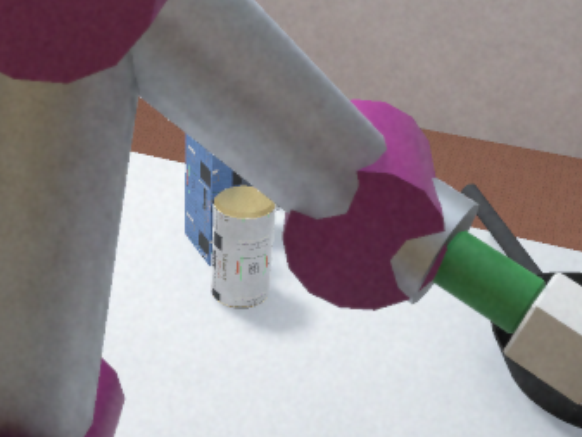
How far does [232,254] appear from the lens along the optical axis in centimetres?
92.6

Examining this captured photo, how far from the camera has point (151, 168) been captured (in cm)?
123.4

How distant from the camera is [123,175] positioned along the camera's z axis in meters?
0.47

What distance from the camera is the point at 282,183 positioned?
52.3 centimetres

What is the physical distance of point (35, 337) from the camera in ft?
1.59

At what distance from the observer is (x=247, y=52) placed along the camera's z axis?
1.486 feet

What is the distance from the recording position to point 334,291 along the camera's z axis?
23.03 inches

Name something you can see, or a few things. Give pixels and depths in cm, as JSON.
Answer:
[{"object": "can", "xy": [242, 247], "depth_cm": 92.0}]
